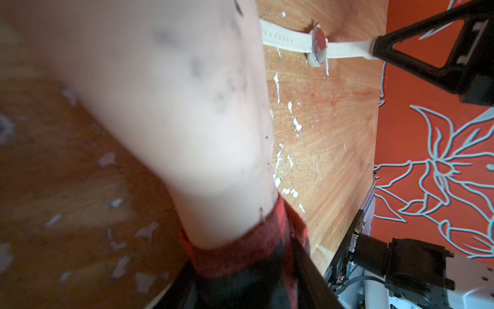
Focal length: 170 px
> How do I get my jaws over to the watch? Need all three directions. Reply in plain English.
5.6 cm right, 9.8 cm up and 12.1 cm forward.
